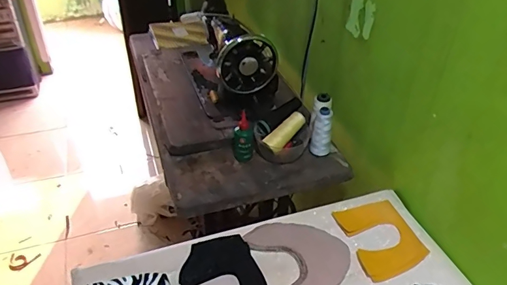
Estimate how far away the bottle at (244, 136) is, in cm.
94.3
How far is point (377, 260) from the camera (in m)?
0.76
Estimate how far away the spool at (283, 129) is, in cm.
94.8
